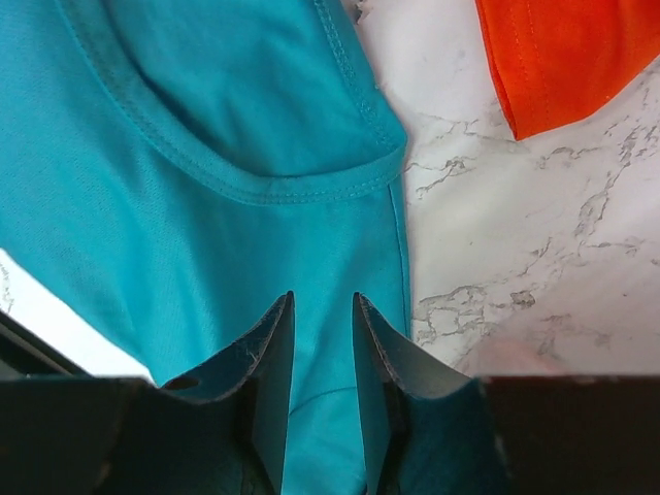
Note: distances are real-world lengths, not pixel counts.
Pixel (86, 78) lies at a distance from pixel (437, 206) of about sixteen centimetres.
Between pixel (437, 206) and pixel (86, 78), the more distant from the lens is pixel (437, 206).
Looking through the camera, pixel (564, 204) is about nineteen centimetres away.
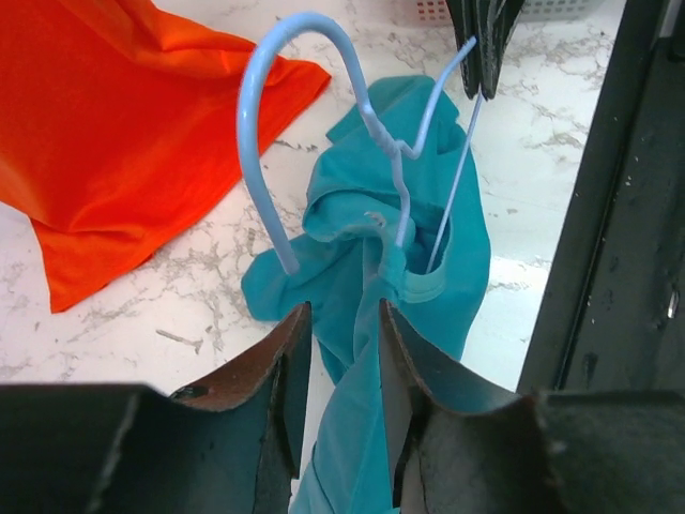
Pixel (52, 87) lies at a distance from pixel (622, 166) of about fifty-three centimetres.
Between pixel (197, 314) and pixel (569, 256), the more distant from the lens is pixel (197, 314).
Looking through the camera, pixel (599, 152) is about forty centimetres away.
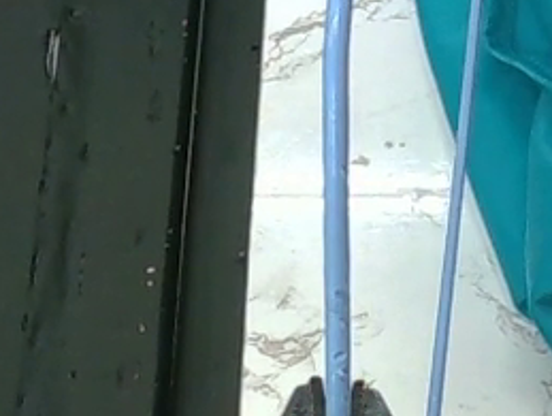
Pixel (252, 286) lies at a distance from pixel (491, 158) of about twelve centimetres.
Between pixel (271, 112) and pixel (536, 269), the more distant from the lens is pixel (271, 112).
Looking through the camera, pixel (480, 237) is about thirty-six centimetres away.
